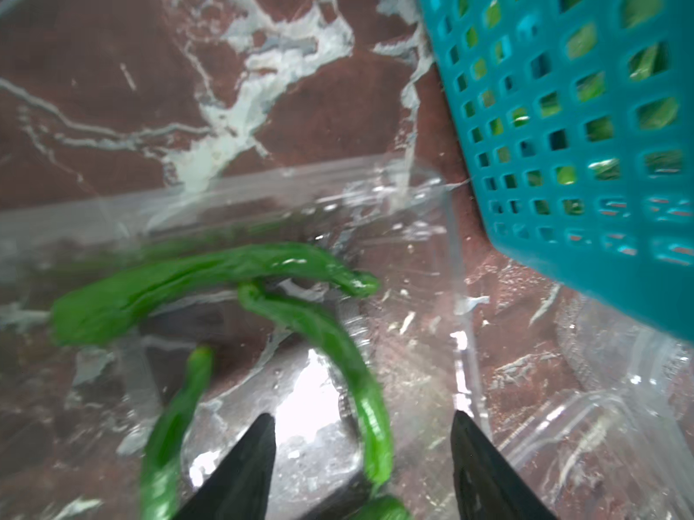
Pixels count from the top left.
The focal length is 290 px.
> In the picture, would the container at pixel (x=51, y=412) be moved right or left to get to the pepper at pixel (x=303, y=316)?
Right
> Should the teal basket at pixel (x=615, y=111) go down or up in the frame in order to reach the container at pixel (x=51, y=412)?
Down
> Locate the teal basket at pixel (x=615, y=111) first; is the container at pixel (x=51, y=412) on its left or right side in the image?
Left
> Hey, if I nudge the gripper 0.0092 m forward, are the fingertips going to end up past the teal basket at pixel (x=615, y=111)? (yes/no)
No
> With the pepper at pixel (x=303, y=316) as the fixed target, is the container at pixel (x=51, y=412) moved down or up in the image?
Up
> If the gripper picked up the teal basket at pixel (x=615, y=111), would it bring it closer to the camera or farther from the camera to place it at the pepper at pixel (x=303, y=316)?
Farther
